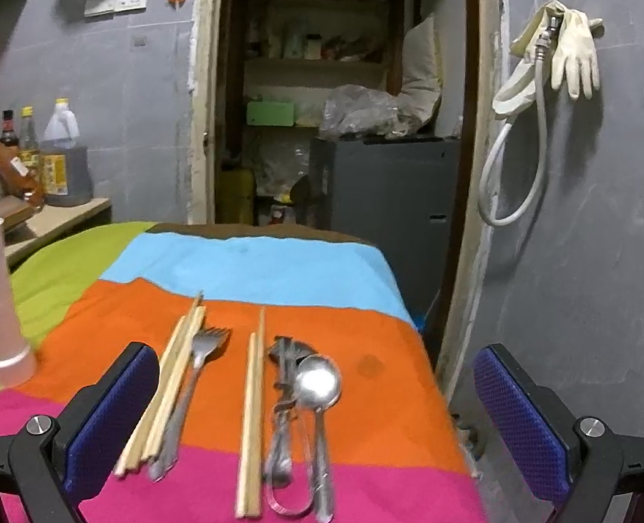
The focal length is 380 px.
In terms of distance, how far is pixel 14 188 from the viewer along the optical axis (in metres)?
0.60

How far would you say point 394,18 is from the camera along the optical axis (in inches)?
68.42

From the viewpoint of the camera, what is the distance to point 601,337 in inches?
23.28

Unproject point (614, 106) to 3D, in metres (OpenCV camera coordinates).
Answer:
(0.577, -0.289, 0.524)

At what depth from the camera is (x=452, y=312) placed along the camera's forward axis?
1.06m

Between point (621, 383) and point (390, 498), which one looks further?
point (621, 383)

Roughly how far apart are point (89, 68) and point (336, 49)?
153.3 centimetres

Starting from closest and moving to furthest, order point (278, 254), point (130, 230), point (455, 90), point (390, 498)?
point (390, 498), point (278, 254), point (130, 230), point (455, 90)

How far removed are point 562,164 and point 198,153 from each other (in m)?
0.84

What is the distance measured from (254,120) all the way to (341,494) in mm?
1912

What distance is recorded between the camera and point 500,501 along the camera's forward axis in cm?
81.2

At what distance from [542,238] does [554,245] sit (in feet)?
0.17

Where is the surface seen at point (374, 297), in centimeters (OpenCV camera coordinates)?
(5.7, 3.9, 40.1)

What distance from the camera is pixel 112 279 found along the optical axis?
38.5 centimetres

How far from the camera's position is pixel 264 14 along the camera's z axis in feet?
5.76

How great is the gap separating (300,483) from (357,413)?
73mm

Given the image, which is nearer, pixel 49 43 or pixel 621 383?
pixel 621 383

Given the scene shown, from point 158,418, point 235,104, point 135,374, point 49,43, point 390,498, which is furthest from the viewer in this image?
point 235,104

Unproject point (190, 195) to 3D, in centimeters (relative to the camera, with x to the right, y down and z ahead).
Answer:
(-30.7, -15.2, 83.4)

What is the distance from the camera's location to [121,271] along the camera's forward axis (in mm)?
405

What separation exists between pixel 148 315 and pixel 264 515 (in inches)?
9.28

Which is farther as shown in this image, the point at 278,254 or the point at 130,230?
the point at 130,230

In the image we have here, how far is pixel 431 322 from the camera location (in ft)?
4.16
